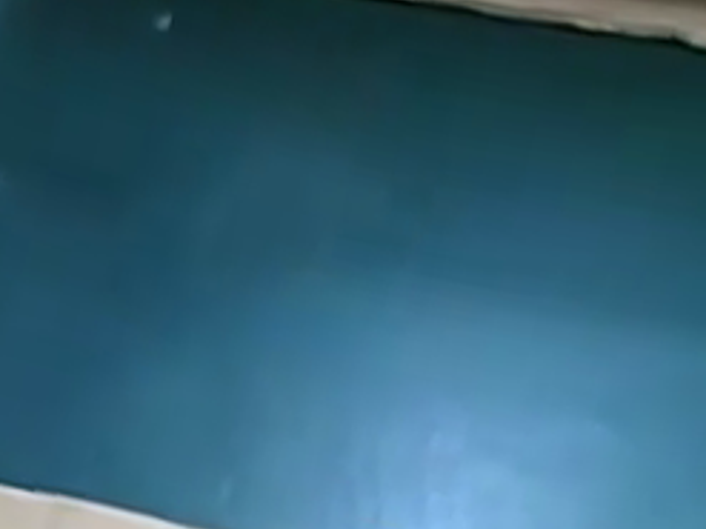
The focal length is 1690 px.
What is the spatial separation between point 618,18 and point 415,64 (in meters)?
0.049

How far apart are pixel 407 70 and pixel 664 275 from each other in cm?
7.7

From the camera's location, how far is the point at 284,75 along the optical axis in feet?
1.289

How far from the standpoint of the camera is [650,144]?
39.0 centimetres

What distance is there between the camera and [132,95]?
0.387m

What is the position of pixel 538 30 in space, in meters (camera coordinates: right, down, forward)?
(0.043, -0.054, 0.403)

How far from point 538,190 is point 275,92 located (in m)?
0.064

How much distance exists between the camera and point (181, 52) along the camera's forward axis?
396 mm

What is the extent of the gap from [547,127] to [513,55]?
0.022 metres

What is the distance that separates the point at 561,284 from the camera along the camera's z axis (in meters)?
0.367

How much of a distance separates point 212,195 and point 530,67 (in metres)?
0.083

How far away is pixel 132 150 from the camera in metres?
0.378

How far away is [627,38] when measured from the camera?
403 mm

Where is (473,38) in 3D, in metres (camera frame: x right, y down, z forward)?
(0.028, -0.052, 0.402)

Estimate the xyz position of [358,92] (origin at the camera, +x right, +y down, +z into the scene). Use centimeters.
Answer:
(0.1, -3.9, 38.9)

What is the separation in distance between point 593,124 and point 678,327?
0.188 ft

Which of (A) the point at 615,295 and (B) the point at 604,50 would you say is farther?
(B) the point at 604,50

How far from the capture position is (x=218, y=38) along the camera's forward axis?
399 millimetres

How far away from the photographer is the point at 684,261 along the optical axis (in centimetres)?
37.0
